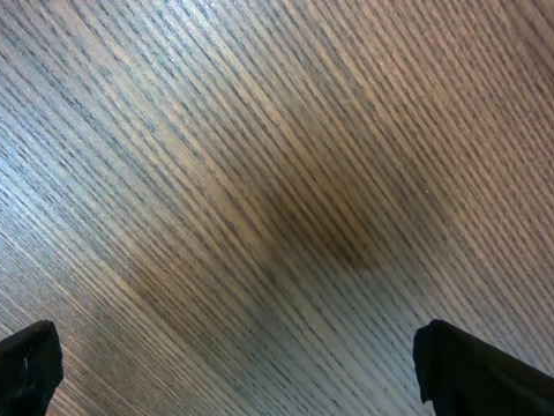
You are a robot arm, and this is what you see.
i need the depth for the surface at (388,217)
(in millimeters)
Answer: 117 mm.
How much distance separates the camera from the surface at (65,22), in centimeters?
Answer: 9.9 cm.
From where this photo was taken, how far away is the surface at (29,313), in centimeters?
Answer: 11.7 cm.
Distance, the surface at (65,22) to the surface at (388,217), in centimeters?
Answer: 10.9 cm.
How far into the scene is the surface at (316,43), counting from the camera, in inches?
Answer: 4.1 in.
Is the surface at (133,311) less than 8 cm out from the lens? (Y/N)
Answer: N.
